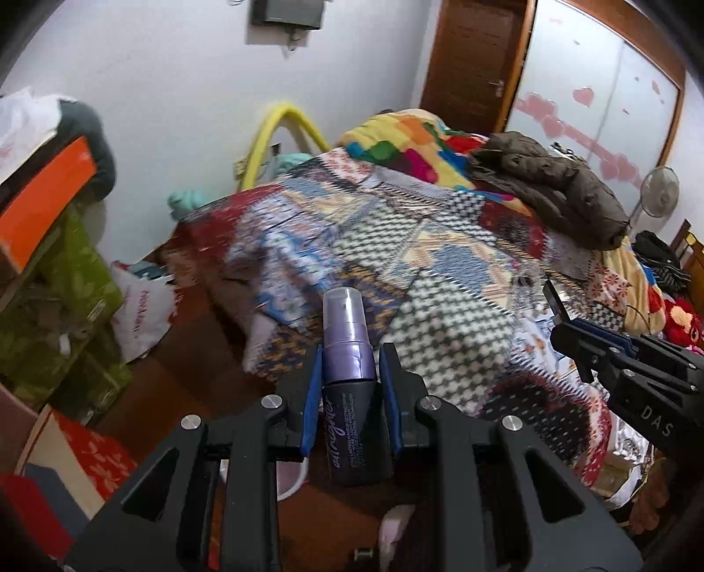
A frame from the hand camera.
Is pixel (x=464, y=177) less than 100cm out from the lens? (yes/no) Yes.
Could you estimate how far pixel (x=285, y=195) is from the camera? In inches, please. Approx. 19.3in.
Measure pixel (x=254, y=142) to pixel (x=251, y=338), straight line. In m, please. Approx. 1.115m.
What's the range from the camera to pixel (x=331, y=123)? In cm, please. Approx. 156.4cm.
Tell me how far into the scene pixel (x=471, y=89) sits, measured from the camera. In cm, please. Approx. 202.4cm.
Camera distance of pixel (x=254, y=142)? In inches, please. Approx. 44.7in.
